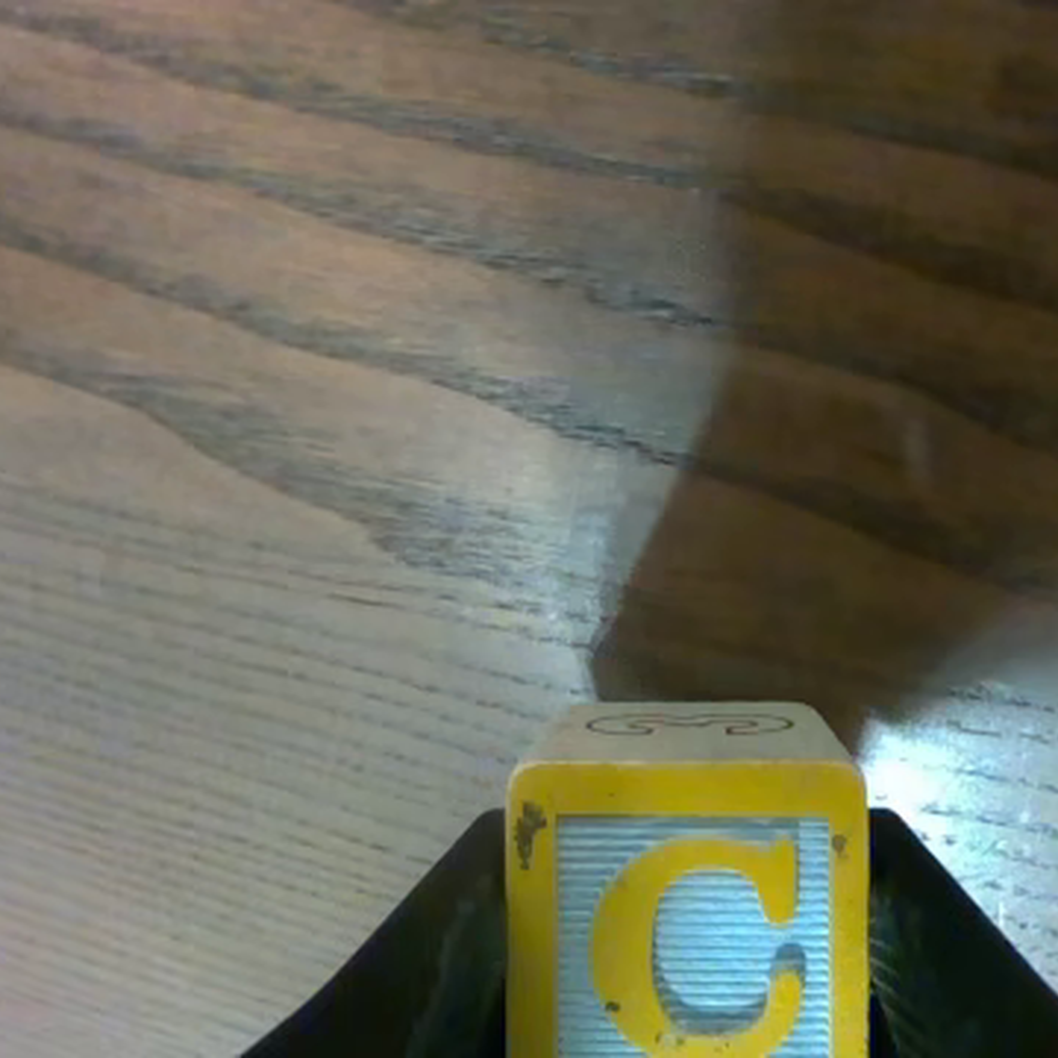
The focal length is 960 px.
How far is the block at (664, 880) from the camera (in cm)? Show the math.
True size ~ 2.9 cm
Edge pixels: (509, 880), (865, 880)
Apparent size = 865 - 509 = 356 px
Depth = focal length * true size / apparent size = 960 * 2.9 / 356 = 7.8 cm
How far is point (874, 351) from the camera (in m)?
0.090
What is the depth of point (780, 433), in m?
0.095
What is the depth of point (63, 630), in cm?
13.2
